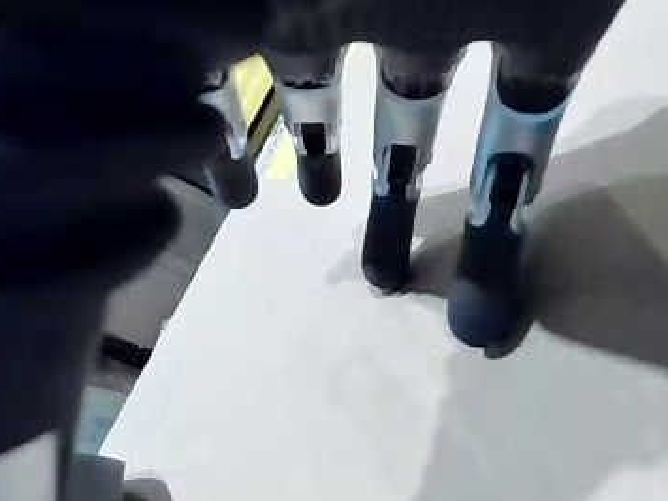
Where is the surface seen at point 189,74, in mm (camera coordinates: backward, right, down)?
(-61, -15, -18)

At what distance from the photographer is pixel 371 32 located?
0.282ft

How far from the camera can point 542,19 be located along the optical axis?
8.1 cm

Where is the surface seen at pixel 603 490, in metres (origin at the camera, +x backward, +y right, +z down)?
(-0.102, 0.046, 0.041)

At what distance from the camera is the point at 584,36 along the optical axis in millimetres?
85

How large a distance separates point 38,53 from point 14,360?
0.097ft

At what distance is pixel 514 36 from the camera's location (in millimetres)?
85

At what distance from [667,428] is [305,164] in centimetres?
10.6

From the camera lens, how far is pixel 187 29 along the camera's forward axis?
5.7 cm

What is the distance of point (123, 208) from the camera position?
0.062 meters

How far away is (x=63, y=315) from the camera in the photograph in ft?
0.199

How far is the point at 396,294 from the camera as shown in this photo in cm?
16.4

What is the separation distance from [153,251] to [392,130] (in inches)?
3.00

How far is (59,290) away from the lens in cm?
5.8

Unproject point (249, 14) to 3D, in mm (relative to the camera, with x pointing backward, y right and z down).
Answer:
(-63, -9, -25)

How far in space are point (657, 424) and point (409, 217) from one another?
0.243 ft

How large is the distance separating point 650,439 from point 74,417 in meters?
0.090

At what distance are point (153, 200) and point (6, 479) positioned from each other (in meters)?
0.035
